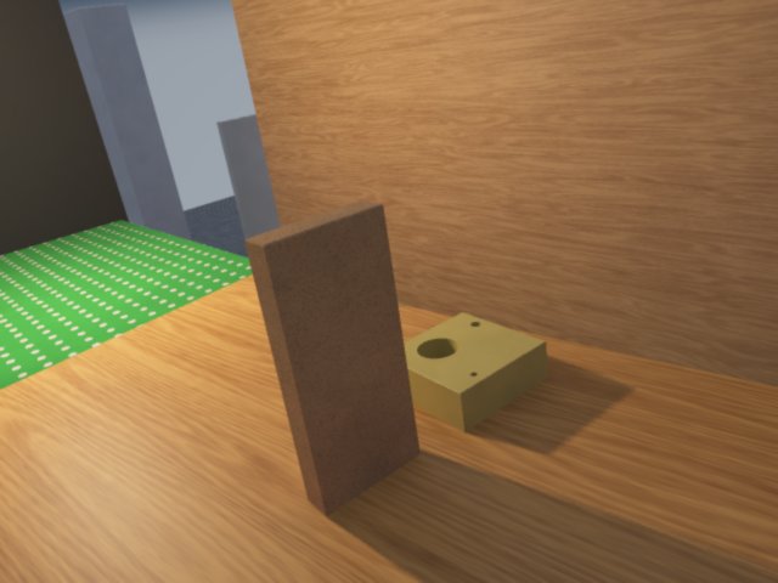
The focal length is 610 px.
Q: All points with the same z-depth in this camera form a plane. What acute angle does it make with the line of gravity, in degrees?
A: 23°
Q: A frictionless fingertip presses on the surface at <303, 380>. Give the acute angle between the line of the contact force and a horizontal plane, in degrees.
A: 0°
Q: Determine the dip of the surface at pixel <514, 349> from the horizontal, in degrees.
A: 0°
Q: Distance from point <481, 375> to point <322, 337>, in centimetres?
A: 12.8 centimeters
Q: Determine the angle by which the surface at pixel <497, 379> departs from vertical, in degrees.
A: 1°
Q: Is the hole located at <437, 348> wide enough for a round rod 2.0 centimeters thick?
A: yes
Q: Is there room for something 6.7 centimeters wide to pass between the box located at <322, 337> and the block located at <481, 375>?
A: no
